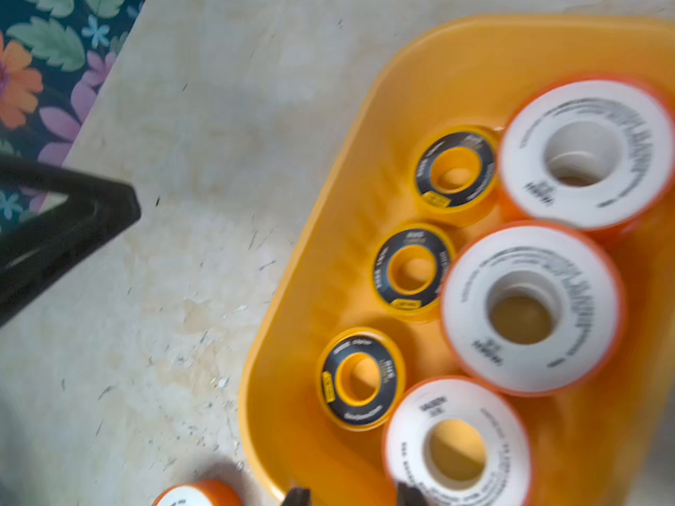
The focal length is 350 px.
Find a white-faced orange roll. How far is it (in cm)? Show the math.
Position in the image: (591, 145)
Edge pixels: (573, 227), (608, 77)
Size in pixels = sqrt((608 - 573)^2 + (227 - 77)^2) = 154 px
Actual size ≈ 6.7 cm
Distance from the camera = focal length * actual size / size in pixels = 350 * 6.7 / 154 = 15.2 cm
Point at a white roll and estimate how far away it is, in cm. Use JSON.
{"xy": [479, 505], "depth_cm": 14.9}
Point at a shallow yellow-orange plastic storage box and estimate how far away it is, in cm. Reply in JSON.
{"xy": [472, 70], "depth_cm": 19.2}
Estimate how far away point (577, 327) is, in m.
0.144
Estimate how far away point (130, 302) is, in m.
0.338
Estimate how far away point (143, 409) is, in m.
0.299
